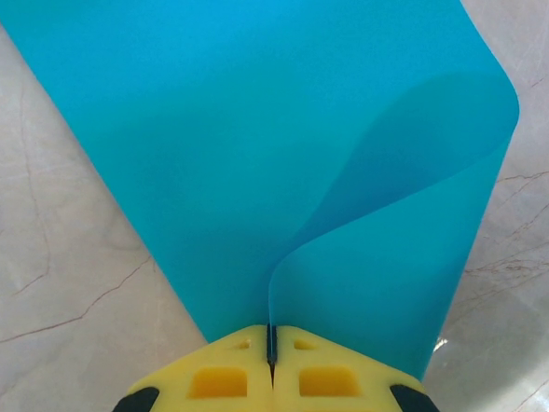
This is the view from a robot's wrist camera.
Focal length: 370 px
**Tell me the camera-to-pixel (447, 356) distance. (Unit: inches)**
4.5

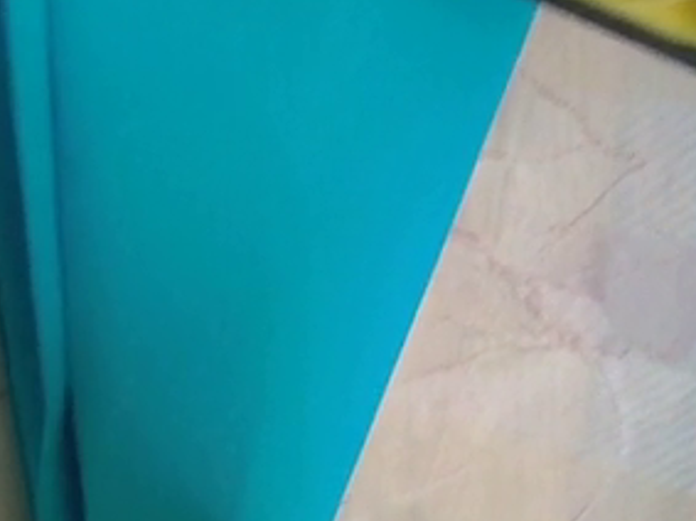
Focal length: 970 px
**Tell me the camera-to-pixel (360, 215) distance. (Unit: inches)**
3.9

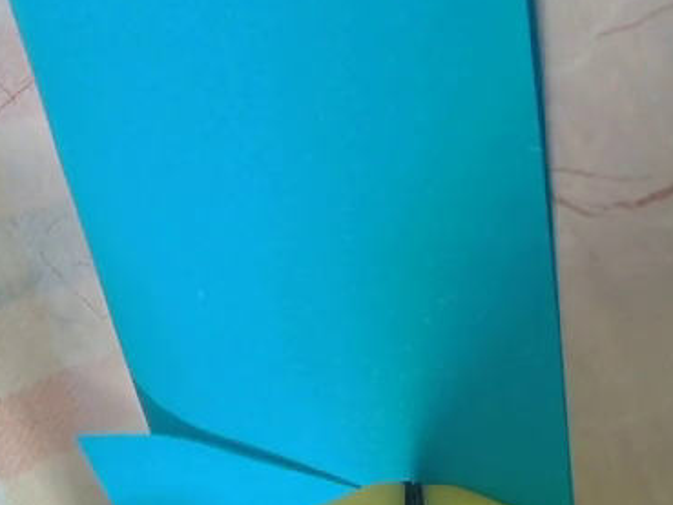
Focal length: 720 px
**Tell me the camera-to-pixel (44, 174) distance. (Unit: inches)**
6.3

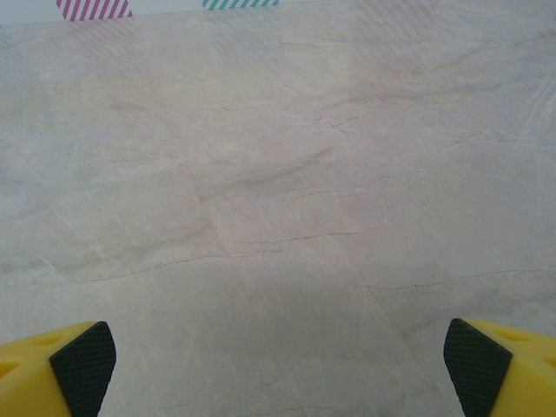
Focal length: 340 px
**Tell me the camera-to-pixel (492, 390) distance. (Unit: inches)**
2.9

